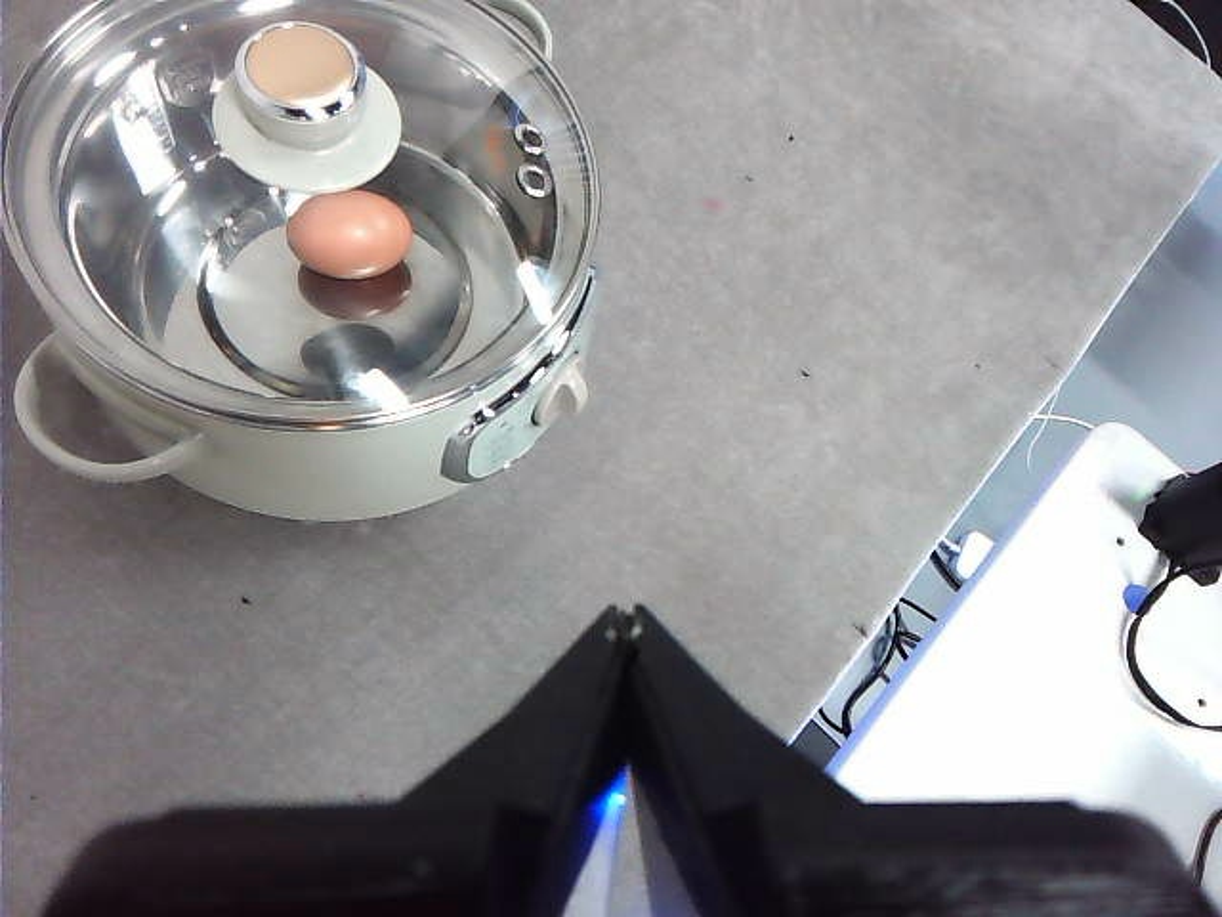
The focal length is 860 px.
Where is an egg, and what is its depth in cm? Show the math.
Position in the image: (350, 234)
Opposite edges: (287, 234), (413, 234)
Apparent span = 413 - 287 = 126 px
Physical span: about 5.9 cm
Distance = focal length * physical span / apparent span = 860 * 5.9 / 126 = 40.3 cm
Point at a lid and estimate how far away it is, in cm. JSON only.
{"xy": [146, 220], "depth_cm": 40.4}
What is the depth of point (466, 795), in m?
0.079
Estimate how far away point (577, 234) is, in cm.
39.0
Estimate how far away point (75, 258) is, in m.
0.344
